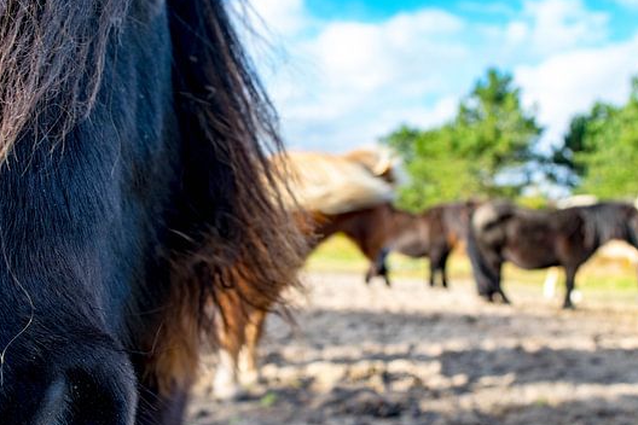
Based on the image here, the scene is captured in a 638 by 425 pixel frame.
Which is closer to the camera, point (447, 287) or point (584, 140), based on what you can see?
point (447, 287)

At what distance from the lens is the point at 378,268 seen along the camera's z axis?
12.4 m

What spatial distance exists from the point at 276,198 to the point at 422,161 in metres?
41.9

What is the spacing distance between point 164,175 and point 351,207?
5080 millimetres

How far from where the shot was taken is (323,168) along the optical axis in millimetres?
6003

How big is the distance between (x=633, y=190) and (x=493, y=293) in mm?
21585

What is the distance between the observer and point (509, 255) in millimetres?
11930

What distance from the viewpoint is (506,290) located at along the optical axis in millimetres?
15560

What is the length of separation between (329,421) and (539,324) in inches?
229

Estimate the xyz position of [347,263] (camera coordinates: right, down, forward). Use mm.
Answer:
(1085, 1974, 22537)

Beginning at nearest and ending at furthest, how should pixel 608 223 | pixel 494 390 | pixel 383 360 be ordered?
pixel 494 390
pixel 383 360
pixel 608 223

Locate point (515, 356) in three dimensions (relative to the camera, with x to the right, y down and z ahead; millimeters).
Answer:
(2313, 1704, 6928)

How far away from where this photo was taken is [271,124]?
1988 millimetres

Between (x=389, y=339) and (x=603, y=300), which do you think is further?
(x=603, y=300)

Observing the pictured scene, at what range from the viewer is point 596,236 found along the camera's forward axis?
12.0 m

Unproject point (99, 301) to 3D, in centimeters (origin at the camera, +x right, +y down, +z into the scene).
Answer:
(-38, 15, 102)

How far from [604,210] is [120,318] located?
12.4m

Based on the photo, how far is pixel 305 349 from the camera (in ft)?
22.8

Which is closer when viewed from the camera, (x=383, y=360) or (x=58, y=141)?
(x=58, y=141)

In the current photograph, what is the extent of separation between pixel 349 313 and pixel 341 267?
1064 cm

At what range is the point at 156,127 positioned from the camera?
58.4 inches

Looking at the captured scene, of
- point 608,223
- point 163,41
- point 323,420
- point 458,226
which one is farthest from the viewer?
point 458,226

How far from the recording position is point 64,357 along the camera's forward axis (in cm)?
80
